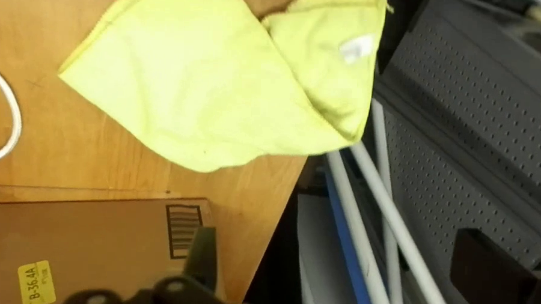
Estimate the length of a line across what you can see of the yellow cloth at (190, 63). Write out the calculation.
Physical size ≈ 25.7 cm
Edges: (82, 43), (369, 98)
Apparent size = sqrt((369 - 82)^2 + (98 - 43)^2) = 292 px
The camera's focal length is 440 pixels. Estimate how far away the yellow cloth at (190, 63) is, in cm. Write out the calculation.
Depth = focal length * physical size / apparent size = 440 * 25.7 / 292 = 38.7 cm
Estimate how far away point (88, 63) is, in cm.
36.9
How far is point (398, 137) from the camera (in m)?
1.244
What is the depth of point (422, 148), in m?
1.145
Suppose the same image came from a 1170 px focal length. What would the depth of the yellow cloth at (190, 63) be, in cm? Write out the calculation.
Depth = focal length * physical size / apparent size = 1170 * 25.7 / 292 = 103.0 cm
